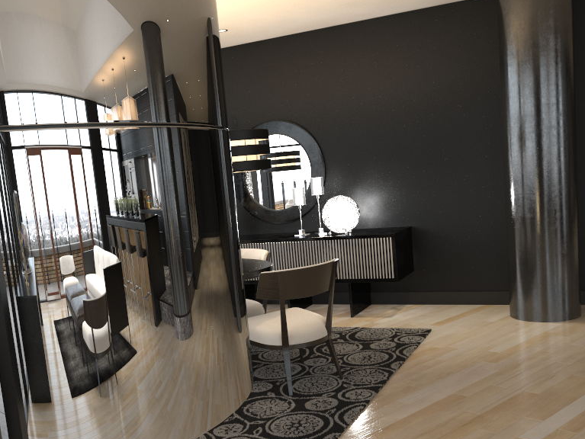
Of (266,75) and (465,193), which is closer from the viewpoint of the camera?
(465,193)

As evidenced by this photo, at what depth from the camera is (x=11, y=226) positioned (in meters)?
1.02

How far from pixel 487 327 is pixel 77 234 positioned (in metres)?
4.88

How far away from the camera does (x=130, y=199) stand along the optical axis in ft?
3.76

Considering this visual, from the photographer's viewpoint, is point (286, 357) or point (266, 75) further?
point (266, 75)

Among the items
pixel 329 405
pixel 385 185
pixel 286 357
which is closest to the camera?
pixel 329 405

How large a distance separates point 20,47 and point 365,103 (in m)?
5.77

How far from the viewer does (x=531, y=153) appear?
17.8 feet

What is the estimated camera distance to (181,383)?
122 centimetres

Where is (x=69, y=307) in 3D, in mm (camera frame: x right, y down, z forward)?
(-360, 142, 1063)

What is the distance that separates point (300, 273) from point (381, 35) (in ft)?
10.7

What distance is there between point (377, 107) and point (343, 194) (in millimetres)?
893

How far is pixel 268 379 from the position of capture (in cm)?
447

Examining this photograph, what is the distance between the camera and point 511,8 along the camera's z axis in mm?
5427

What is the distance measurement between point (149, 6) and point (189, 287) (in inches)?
20.0

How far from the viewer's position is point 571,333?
16.7 feet

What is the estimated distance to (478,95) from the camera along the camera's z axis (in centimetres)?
620

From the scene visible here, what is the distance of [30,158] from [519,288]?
514cm

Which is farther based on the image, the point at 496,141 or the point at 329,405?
the point at 496,141

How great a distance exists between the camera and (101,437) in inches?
43.0

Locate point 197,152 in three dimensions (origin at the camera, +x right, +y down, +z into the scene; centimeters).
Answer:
(-18, -13, 131)

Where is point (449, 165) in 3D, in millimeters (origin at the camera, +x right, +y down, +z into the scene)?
(1444, -488, 6359)

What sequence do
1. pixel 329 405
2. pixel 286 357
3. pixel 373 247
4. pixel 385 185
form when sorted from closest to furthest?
pixel 329 405, pixel 286 357, pixel 373 247, pixel 385 185
